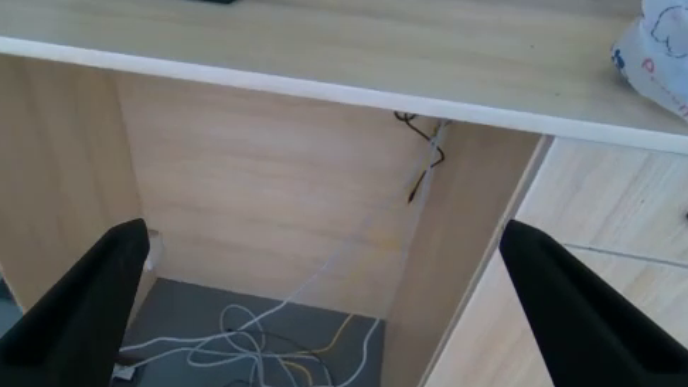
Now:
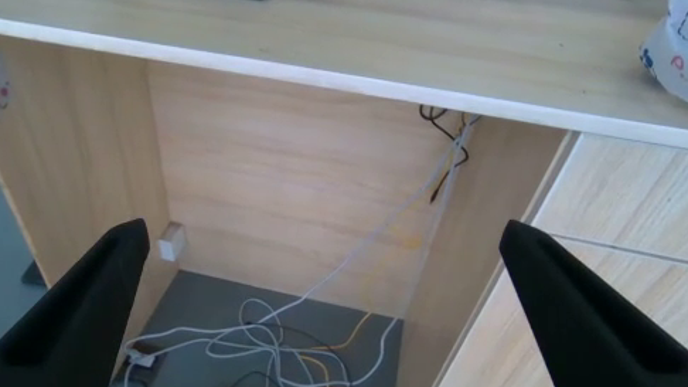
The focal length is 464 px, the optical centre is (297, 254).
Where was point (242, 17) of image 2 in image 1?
[209, 23]
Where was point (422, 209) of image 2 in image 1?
[400, 210]
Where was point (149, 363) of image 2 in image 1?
[129, 375]
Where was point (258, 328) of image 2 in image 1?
[239, 334]
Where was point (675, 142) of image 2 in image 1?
[648, 144]
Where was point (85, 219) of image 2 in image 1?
[55, 232]
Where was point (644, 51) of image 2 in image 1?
[616, 52]
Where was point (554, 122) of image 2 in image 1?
[528, 126]
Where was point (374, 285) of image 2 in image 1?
[355, 287]
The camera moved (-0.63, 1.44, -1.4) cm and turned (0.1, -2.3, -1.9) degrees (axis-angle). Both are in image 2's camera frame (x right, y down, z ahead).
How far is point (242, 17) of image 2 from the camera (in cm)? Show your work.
In image 1: (209, 23)
Lens distortion: small
Without the rotation = (209, 23) rotated by (-0.1, 2.3, 1.9) degrees = (236, 23)
Disparity in x = 236 - 242 = -6 px, too small to triangulate
Depth by eye ~ 53.6 cm
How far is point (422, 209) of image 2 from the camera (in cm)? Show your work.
In image 1: (400, 210)
Lens distortion: small
Without the rotation = (400, 210) rotated by (-0.1, 2.3, 1.9) degrees = (421, 214)
Disparity in y = 214 - 209 = 5 px, too small to triangulate
Depth by eye ~ 107.8 cm
